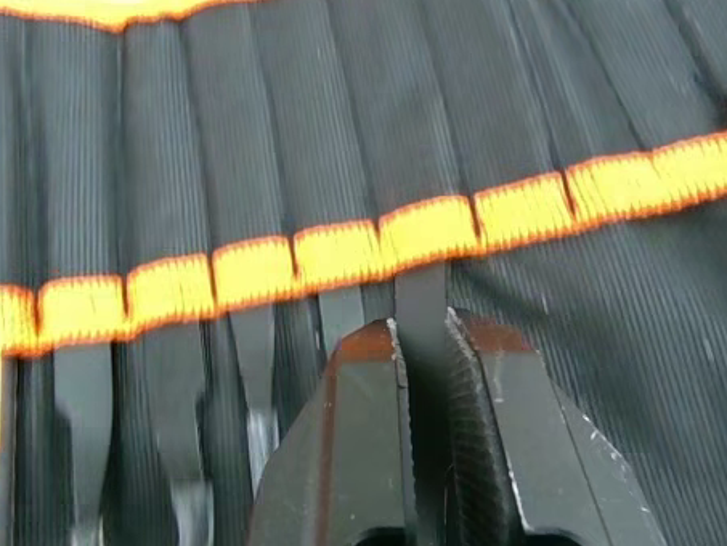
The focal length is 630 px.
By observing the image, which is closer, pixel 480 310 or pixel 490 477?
pixel 490 477

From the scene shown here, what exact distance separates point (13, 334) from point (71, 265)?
1.5cm

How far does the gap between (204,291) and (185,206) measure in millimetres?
17

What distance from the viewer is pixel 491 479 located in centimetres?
6.4

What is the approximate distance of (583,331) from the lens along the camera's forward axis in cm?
9.8

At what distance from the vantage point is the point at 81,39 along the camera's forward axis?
0.130 m

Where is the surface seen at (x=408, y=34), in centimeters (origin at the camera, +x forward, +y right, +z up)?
(12.5, 0.9, 4.7)

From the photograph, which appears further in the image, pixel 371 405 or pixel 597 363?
pixel 597 363

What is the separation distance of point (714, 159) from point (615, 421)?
0.048 metres

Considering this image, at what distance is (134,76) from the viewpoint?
0.127 m

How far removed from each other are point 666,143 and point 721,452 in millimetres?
50

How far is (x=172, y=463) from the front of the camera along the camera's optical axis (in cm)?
9.9

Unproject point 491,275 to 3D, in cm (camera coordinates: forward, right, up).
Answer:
(10.2, 2.1, 0.0)

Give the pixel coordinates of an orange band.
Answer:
(334, 244)

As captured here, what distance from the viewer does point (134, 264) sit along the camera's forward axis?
111 mm

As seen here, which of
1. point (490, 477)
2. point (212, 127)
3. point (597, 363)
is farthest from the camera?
point (212, 127)

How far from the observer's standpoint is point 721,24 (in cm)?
11.8

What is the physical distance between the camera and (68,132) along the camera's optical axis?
12.1 centimetres
